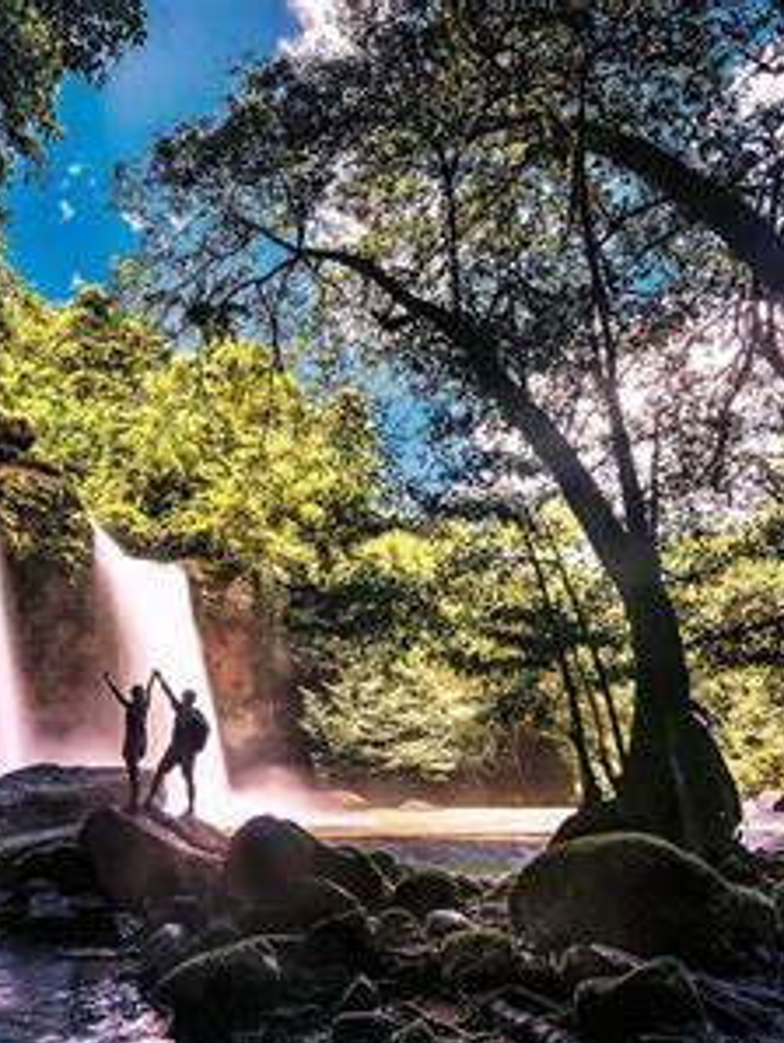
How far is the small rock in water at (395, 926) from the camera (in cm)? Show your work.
Endpoints: (373, 930), (425, 930)
Actual size ≈ 35.1 cm
Apparent size = 425 - 373 = 52 px
Focal length ≈ 930 px
Distance = focal length × actual size / apparent size = 930 × 35.1 / 52 = 627.8 cm
